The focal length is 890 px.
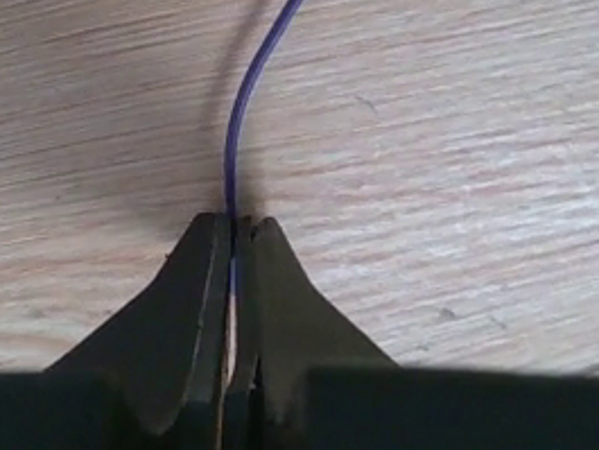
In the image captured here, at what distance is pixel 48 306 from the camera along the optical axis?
0.156 m

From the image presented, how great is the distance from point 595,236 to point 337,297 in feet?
0.153

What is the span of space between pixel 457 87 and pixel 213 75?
0.126ft

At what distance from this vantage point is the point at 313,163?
5.70 inches

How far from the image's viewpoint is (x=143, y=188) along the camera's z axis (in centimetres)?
14.4

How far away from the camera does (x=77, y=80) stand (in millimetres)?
130

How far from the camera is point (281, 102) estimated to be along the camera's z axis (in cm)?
13.7

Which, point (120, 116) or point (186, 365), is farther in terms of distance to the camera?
point (120, 116)

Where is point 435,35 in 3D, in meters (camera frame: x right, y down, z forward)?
(0.020, -0.029, 0.134)

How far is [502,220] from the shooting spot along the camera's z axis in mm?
157

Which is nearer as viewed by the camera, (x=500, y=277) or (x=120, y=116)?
(x=120, y=116)

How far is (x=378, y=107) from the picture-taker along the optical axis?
0.140m

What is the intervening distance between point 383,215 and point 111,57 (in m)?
0.054

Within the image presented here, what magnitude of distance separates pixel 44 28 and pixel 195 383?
68 mm

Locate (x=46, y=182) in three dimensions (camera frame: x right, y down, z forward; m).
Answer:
(-0.041, -0.007, 0.140)

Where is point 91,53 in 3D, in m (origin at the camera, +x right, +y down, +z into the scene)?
(-0.031, -0.025, 0.128)

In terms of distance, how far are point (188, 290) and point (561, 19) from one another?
0.072 meters

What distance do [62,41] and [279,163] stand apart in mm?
40

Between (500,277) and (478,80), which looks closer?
(478,80)

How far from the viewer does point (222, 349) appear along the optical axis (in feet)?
0.316

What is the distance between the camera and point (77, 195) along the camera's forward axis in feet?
0.468

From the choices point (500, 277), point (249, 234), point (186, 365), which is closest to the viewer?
point (186, 365)

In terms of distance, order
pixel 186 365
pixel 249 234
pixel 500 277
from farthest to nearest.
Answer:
pixel 500 277 > pixel 249 234 > pixel 186 365
